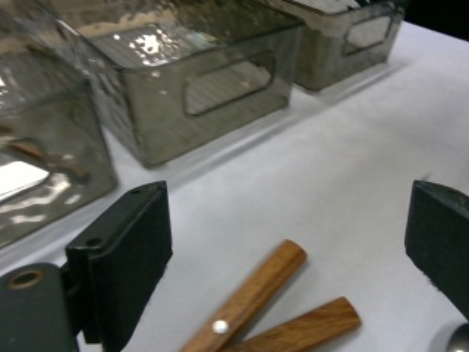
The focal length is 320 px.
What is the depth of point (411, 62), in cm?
39.7
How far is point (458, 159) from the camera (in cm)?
26.3
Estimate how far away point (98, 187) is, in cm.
19.8
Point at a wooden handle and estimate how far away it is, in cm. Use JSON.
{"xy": [245, 304], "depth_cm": 15.2}
